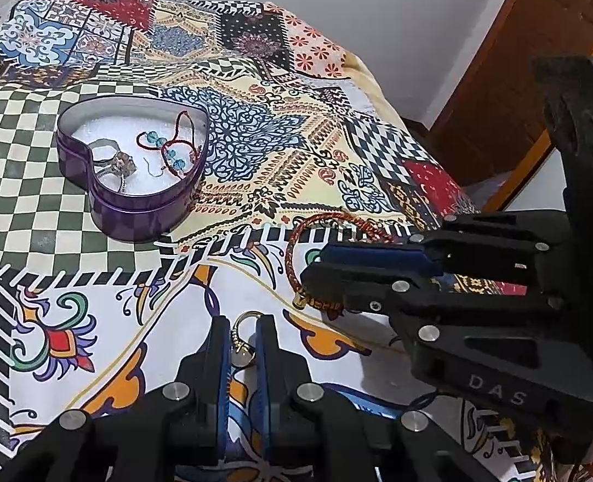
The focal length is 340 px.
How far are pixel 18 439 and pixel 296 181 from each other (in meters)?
0.197

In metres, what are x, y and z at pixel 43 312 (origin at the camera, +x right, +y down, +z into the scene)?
(-0.111, 0.033, 0.116)

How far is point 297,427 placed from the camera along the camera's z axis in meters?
0.071

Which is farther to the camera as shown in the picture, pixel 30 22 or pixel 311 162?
pixel 30 22

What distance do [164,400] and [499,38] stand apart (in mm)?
2308

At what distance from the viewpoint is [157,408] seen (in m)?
0.067

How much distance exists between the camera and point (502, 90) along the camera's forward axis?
1.553m

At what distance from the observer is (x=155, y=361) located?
0.113 m

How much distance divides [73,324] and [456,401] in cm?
17.2

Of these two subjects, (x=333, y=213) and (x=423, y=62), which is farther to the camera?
(x=423, y=62)

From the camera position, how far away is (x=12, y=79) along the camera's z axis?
7.84 inches

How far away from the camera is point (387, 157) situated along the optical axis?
13.26 inches

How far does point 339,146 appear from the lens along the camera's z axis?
0.868 ft

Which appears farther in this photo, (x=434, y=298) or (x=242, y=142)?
(x=242, y=142)

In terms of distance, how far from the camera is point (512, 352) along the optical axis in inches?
3.50

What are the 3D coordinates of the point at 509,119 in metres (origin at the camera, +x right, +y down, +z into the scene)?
(1.231, -0.666, 1.532)

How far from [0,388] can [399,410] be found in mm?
158

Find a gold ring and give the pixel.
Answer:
(240, 353)
